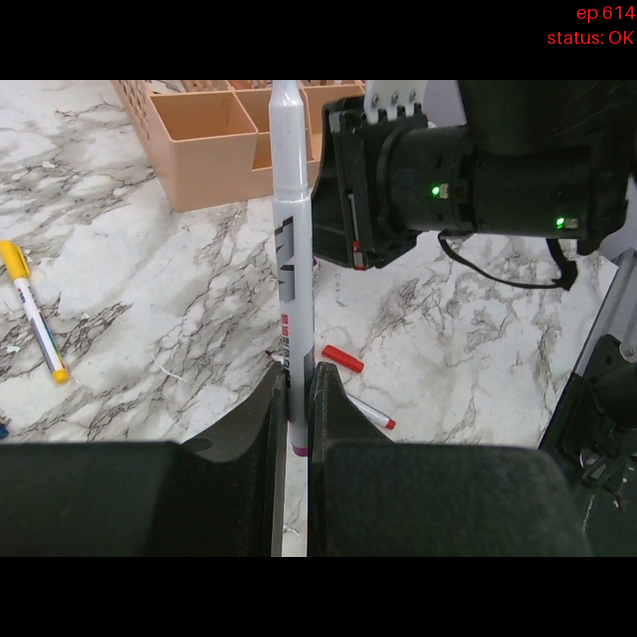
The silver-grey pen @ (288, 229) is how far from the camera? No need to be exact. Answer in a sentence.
In this image, the depth of the silver-grey pen @ (288, 229) is roughly 98 millimetres.
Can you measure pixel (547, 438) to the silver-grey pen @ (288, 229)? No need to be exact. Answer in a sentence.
Pixel (547, 438) and the silver-grey pen @ (288, 229) sit about 413 millimetres from each other.
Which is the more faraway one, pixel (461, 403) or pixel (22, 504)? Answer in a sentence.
Of pixel (461, 403) and pixel (22, 504), the one farther from the camera is pixel (461, 403).
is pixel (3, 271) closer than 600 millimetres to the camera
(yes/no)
Yes
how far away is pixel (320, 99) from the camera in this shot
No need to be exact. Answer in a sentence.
Relative to the camera, pixel (320, 99) sits at a depth of 450 millimetres.
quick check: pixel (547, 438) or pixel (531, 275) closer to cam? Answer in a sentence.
The nearer to the camera, of pixel (547, 438) and pixel (531, 275), is pixel (547, 438).
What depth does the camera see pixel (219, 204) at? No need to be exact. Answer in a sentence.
Pixel (219, 204) has a depth from the camera of 428 millimetres.
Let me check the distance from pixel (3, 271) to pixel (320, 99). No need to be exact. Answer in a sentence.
Between pixel (3, 271) and pixel (320, 99), the distance is 365 millimetres.
